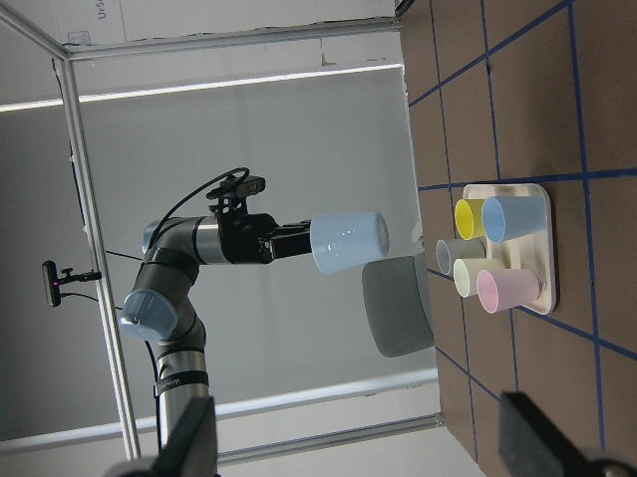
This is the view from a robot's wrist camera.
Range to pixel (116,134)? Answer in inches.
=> Close to 94.9 inches.
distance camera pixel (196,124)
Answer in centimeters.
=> About 244.1 centimeters from the camera.
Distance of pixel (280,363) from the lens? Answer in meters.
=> The depth is 2.543 meters.
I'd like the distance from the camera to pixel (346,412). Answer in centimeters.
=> 255.4 centimeters.
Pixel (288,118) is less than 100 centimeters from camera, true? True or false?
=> False
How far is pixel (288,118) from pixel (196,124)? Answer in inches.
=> ~19.0 inches
